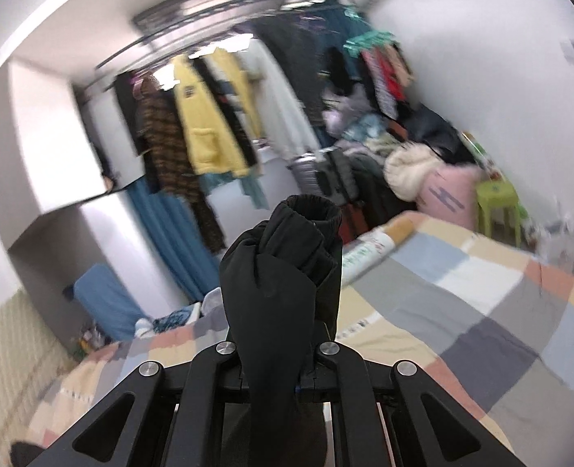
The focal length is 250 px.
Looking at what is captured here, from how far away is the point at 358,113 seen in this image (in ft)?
5.36

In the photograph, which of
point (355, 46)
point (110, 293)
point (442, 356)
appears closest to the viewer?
point (442, 356)

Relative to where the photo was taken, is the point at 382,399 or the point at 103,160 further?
the point at 103,160

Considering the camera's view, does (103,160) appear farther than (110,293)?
Yes

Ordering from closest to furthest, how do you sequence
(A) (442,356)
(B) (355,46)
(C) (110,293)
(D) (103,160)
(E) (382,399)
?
1. (E) (382,399)
2. (A) (442,356)
3. (C) (110,293)
4. (B) (355,46)
5. (D) (103,160)

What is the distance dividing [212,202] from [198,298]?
2.859ft

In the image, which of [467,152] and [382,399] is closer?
[382,399]

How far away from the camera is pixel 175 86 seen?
97.3 cm

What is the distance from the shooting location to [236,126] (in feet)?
3.31

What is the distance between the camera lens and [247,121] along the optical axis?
106.4 cm

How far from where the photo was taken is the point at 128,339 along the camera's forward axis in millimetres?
1025

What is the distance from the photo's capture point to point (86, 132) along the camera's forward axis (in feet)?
4.86

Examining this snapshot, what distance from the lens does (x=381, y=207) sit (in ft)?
5.52

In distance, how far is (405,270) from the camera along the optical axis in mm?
663

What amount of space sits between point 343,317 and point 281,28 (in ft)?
4.74

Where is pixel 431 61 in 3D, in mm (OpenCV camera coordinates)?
(994, -1158, 1185)

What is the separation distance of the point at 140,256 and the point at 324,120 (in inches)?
60.67

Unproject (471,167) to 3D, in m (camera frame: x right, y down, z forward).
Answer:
(1.118, -0.392, 1.169)

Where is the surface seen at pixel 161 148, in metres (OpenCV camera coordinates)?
(-0.556, -0.382, 0.974)

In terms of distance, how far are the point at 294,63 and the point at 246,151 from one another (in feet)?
1.88

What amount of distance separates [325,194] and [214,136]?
930mm

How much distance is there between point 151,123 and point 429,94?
1.78m

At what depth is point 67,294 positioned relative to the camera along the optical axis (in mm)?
1111
